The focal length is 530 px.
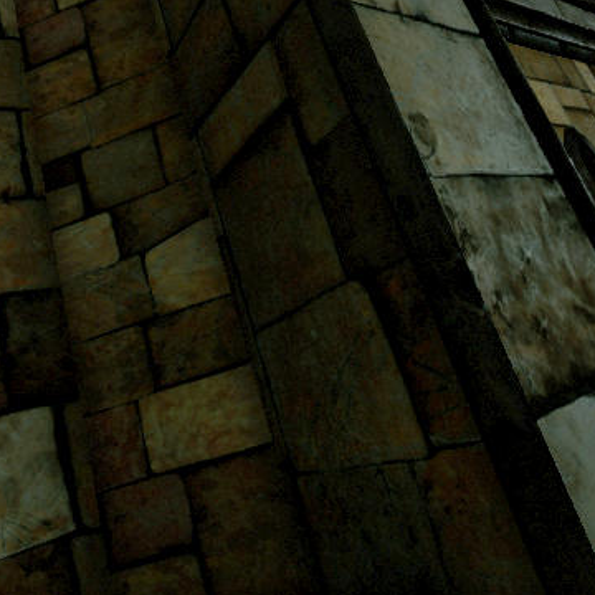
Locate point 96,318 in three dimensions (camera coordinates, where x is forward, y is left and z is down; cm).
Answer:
(197, 76, 7)

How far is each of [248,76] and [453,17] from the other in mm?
691

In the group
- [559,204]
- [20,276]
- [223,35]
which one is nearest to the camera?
[559,204]

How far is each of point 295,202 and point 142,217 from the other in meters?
0.74

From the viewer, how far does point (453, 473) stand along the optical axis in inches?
49.8

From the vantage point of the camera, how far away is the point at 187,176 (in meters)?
1.99

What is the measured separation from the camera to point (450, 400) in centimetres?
124

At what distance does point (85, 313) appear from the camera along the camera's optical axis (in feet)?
6.51

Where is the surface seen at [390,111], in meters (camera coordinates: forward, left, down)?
(1.19, -0.21, -0.43)

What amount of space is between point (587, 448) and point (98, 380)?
151 centimetres

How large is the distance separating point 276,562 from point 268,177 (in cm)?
119

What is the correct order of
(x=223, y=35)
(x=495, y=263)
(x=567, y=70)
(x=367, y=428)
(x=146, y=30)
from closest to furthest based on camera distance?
(x=495, y=263), (x=367, y=428), (x=223, y=35), (x=146, y=30), (x=567, y=70)

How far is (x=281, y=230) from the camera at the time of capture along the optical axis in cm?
163

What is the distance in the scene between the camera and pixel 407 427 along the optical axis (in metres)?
1.35

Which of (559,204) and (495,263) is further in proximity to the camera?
(559,204)

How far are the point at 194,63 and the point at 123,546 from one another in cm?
172

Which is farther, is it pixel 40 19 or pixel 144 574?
pixel 40 19

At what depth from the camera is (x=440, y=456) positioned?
4.22ft

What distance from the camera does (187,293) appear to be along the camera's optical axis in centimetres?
193

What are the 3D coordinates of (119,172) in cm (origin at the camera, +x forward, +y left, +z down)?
(204, 72, -51)

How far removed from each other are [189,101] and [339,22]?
3.02 ft

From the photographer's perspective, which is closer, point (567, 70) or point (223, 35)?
point (223, 35)

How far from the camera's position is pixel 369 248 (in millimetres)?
1355
